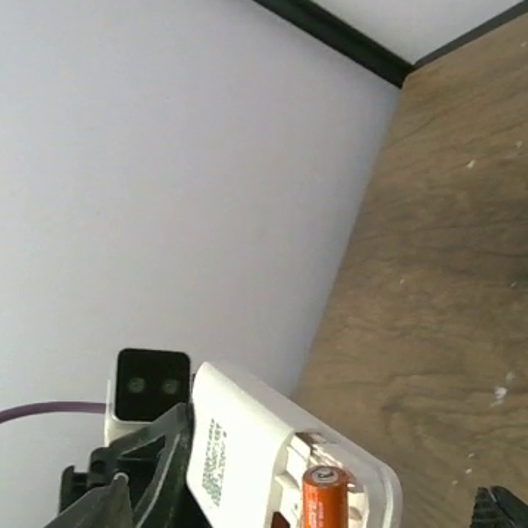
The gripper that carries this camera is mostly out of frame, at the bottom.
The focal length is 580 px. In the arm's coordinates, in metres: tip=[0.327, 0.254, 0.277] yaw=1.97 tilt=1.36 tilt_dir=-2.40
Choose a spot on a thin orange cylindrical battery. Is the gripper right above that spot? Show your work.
Thin orange cylindrical battery: pixel (325, 483)
Going straight down, the gripper lands: right of the image
Gap right in the image ≈ -0.020 m
Gap up in the image ≈ 0.018 m
Image right, in the arm's axes = (cos(yaw), sin(yaw)) = (cos(1.97), sin(1.97)) = (-0.389, 0.921)
Image up, in the arm's axes = (-sin(yaw), cos(yaw)) = (-0.921, -0.389)
Move = gap right × image right + gap up × image up = -0.020 × (-0.389, 0.921) + 0.018 × (-0.921, -0.389) = (-0.009, -0.025) m
Target = tip + move = (0.327, 0.254) + (-0.009, -0.025) = (0.318, 0.229) m
Length of the move = √((-0.009)² + (-0.025)²) = 0.027 m
Lined up (within 0.02 m)? 0.027 ≥ 0.02, so no
